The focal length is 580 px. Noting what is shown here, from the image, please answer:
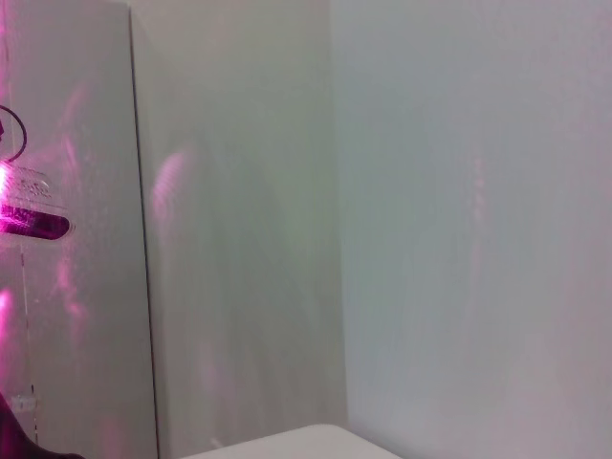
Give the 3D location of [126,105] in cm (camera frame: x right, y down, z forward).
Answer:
(-51.0, -34.6, 160.1)

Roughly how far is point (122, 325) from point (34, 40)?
78.6 cm

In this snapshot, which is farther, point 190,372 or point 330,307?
point 190,372

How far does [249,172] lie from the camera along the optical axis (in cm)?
106.4

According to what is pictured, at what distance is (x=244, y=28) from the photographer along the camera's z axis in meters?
1.050

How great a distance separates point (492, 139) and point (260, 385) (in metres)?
0.716

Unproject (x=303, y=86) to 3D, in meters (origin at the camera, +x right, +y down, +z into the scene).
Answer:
(-0.013, -0.222, 0.885)

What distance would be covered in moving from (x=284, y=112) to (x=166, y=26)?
598mm

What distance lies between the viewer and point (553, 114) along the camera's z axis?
1.498ft

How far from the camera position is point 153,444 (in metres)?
1.578

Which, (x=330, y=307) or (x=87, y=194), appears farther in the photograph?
(x=87, y=194)

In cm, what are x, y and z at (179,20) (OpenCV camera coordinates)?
(-29.9, -47.4, 131.0)

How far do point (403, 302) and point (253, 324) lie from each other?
1.678 ft

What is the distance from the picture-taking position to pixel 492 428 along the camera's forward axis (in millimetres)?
528

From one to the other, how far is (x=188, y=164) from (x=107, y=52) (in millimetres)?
533

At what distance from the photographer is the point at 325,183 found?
84.8cm

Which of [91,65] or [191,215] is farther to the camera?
[91,65]

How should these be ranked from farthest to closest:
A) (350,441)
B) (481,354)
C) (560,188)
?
(350,441) → (481,354) → (560,188)

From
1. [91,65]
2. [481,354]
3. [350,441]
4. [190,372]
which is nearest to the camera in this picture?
[481,354]

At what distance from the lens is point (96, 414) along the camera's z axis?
1511 mm

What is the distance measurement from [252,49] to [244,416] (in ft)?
2.273

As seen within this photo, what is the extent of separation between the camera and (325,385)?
2.893ft

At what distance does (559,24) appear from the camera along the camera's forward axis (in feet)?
1.470
